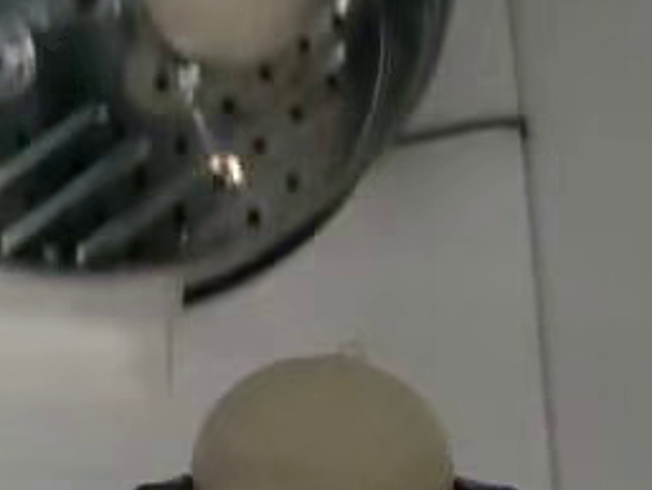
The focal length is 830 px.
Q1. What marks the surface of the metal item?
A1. It is dotted with small dark holes and also has some long slanted bars or slots.

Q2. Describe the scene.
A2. A shiny, round metal item with holes sits on a pale surface at the upper left, with a pale rounded object partly visible at its top. Another smooth, pale dome-shaped object is at the bottom, with dark parts on either side of it. The picture is blurry, and thin dark lines cross the pale surface.

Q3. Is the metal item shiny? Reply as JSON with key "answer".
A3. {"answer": "yes"}

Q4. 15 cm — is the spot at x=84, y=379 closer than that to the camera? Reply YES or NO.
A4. NO

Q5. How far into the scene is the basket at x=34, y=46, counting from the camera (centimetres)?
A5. approximately 36.8 cm

